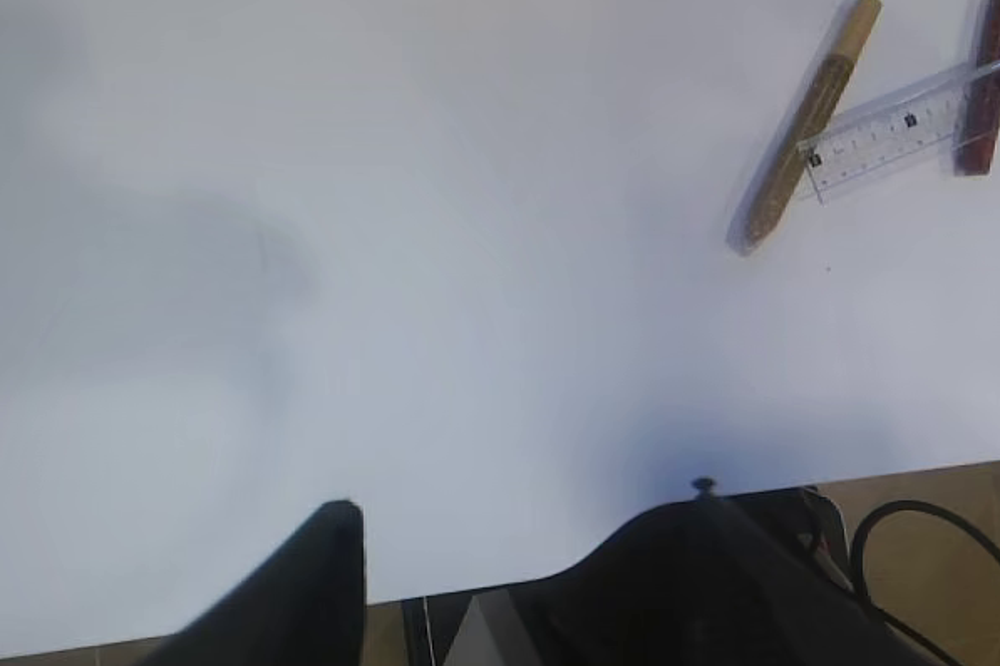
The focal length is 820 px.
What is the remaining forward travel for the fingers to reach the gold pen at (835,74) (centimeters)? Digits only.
28.9
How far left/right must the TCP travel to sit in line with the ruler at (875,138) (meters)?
right 0.165
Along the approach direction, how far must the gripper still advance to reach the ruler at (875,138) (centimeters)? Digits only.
29.2
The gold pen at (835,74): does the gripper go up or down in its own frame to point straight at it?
up
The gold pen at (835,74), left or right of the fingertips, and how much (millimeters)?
right 142
